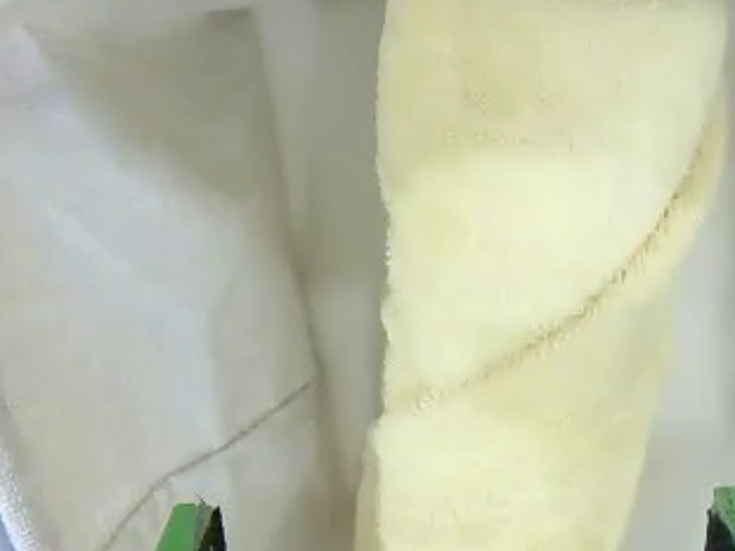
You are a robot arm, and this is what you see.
1. Compared with the spot at (384, 65), is the spot at (374, 284) closer to the camera?
No
2. What depth does the camera see the spot at (116, 530) at in inches? Number only.
7.9
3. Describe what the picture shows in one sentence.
A pale yellow cloth and a whitish-grey cloth lie side by side on a light surface, with the green tips of a gripper visible at the bottom.
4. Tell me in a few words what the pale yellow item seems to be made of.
Soft fabric
5. Find the real distance, not the image one, between the pale yellow towel near (528, 313) and the spot at (27, 438). Give it in inches. Number only.
4.4
6. From where this photo was taken, how far away is the pale yellow towel near (528, 313) in inches? Number only.
7.1
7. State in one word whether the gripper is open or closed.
Open
